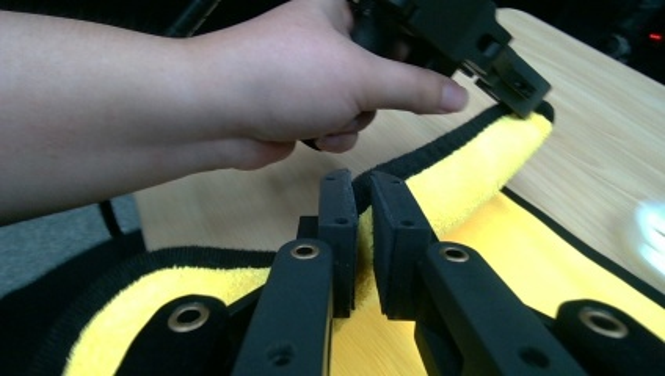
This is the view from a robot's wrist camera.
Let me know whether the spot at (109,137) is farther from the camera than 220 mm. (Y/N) N.
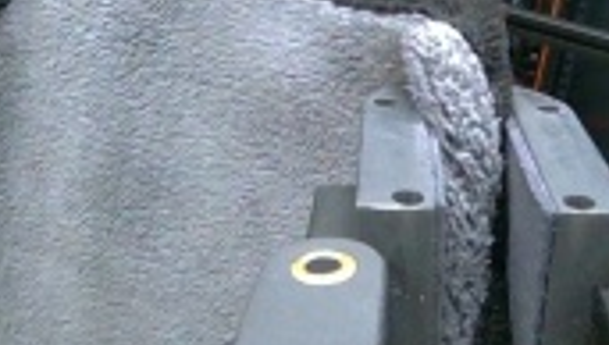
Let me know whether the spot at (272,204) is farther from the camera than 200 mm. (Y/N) N.
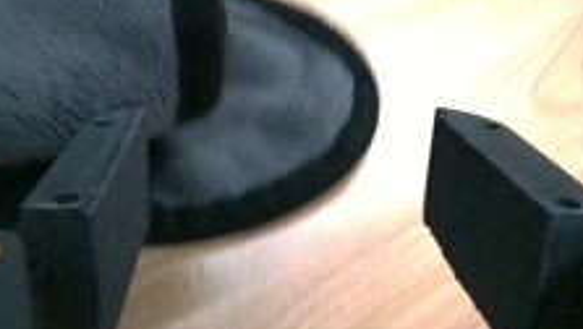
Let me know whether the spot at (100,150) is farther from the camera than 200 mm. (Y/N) N.
